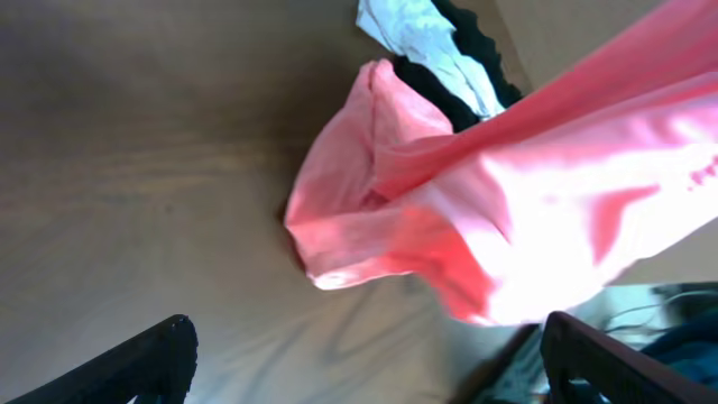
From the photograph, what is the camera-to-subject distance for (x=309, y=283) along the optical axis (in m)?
0.41

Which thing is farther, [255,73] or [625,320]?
[625,320]

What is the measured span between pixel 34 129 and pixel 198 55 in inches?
6.58

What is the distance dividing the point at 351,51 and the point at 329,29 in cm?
4.2

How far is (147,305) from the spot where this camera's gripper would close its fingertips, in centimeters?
29.3

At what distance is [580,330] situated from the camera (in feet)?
0.26

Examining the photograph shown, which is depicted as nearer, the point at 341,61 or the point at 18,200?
the point at 18,200

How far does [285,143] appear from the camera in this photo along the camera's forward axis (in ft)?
1.42

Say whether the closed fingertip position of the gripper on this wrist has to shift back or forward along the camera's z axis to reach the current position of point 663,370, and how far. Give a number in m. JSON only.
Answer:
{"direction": "back", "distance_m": 0.032}

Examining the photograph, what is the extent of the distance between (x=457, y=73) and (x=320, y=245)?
1.181 feet

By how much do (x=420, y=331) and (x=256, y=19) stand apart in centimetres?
44.9

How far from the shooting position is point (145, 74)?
1.181 feet

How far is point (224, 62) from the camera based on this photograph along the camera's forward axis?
0.41 m

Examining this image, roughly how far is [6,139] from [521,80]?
0.86 m

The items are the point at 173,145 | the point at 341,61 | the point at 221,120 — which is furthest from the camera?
the point at 341,61

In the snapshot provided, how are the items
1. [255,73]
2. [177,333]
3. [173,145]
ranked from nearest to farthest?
[177,333]
[173,145]
[255,73]

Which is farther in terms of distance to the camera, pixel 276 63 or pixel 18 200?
pixel 276 63

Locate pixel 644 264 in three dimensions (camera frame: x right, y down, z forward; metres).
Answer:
(0.593, 0.130, 0.758)

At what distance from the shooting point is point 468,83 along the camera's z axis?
57.3 cm

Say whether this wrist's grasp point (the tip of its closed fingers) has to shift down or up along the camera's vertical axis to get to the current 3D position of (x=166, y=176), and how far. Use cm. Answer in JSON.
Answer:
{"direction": "up", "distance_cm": 5.8}

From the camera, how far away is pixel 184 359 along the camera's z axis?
91 millimetres

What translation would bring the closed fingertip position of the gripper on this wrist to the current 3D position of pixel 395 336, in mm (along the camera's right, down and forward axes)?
(42, 133, 360)

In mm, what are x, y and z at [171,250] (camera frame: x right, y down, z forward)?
(-177, 45, 335)

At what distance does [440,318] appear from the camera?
506 millimetres

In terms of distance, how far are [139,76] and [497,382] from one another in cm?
57.7

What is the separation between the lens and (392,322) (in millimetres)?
457

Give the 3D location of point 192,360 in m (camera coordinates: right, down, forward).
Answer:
(-0.045, 0.042, 0.096)
